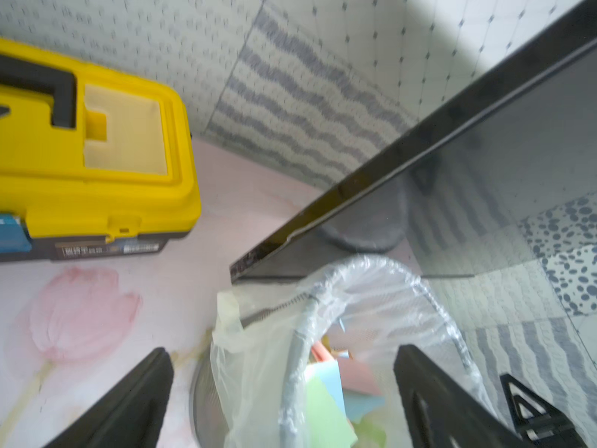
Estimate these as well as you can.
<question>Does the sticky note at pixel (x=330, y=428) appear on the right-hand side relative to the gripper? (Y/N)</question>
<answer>Y</answer>
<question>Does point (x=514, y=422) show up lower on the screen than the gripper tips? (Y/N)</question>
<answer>Y.</answer>
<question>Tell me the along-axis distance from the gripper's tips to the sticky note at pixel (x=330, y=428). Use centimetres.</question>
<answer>Only counting the approach direction, the sticky note at pixel (x=330, y=428) is forward of the fingertip plane by 5.6 cm.</answer>
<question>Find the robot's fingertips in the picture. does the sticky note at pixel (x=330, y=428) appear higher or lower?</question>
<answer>The sticky note at pixel (x=330, y=428) is lower in the picture.</answer>
